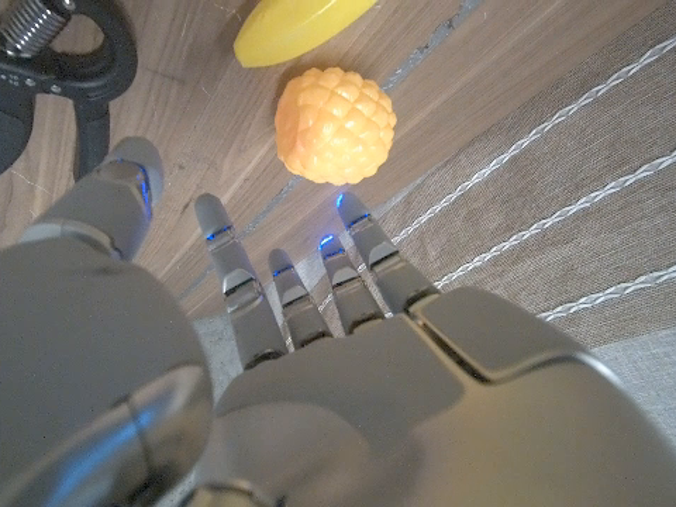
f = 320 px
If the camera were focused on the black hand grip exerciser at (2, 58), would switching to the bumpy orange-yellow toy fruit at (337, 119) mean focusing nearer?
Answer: No.
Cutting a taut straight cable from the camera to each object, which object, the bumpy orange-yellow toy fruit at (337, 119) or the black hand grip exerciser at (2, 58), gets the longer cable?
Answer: The bumpy orange-yellow toy fruit.
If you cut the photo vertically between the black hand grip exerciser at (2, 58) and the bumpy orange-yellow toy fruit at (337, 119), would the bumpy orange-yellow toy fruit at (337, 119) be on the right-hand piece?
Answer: Yes.
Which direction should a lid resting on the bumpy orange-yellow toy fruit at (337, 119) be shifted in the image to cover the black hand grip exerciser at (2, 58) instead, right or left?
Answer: Left.
